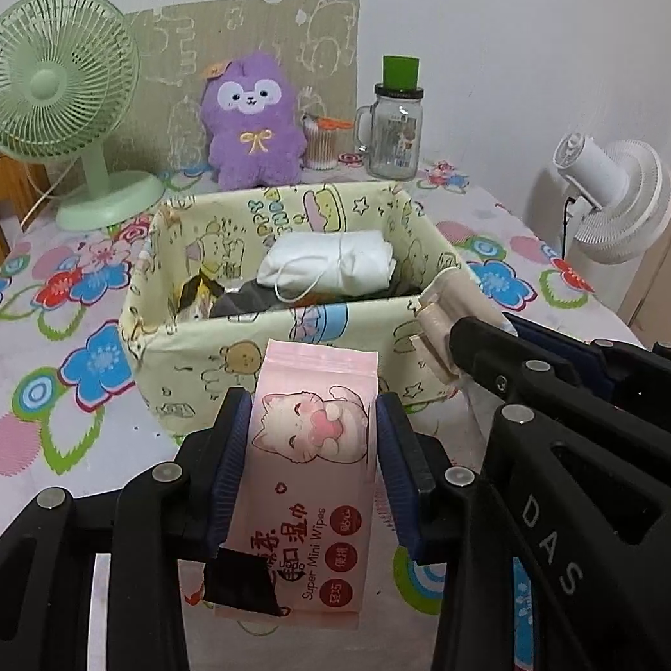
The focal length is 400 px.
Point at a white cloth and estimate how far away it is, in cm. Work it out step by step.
Location: (349, 263)
Edges: (259, 267), (394, 260)
Size in the image = √((394 - 259)² + (267 - 260)²) = 135 px
Actual size ≈ 8.7 cm
Depth = focal length · actual size / size in the image = 400 · 8.7 / 135 = 25.8 cm
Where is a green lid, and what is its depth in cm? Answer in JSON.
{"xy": [399, 70], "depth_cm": 47.0}
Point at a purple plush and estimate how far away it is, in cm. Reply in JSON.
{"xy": [257, 142], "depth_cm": 50.2}
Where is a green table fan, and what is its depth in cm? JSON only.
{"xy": [54, 70], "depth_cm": 30.1}
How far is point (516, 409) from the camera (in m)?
0.07
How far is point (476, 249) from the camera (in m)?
0.41
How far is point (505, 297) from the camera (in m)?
0.35
